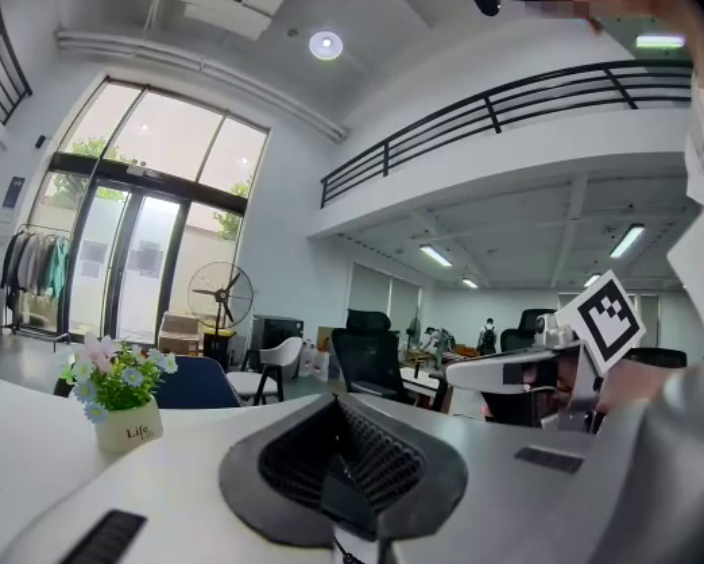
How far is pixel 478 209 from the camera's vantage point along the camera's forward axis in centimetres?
259.7

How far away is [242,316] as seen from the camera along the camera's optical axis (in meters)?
2.333

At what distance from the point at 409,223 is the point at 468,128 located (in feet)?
5.337

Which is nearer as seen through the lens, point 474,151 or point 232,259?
point 474,151

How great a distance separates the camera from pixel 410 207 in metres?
2.355

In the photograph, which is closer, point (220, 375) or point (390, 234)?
point (220, 375)

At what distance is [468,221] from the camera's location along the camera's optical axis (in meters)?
2.955

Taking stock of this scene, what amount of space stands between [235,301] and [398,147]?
3.283 m

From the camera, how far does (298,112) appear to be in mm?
3361

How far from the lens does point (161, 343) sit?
1.696m

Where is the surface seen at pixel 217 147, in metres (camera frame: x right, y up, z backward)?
(-2.380, 2.500, -2.895)

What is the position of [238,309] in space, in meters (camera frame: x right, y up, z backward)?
(-1.545, -0.367, -2.494)

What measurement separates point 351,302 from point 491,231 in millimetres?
3010

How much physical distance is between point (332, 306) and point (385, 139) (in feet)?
10.222

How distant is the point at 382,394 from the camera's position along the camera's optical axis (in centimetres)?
68.4

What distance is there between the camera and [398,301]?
5.493m

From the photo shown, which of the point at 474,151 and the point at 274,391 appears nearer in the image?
the point at 274,391

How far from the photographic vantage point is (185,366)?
473 mm

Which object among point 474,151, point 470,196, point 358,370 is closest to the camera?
point 358,370

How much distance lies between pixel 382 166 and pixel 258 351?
9.873 ft

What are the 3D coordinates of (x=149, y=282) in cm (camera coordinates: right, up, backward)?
(-294.3, 3.4, -215.9)

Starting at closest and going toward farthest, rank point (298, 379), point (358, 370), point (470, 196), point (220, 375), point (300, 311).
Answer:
1. point (220, 375)
2. point (358, 370)
3. point (470, 196)
4. point (298, 379)
5. point (300, 311)

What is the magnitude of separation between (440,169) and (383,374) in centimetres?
210.4
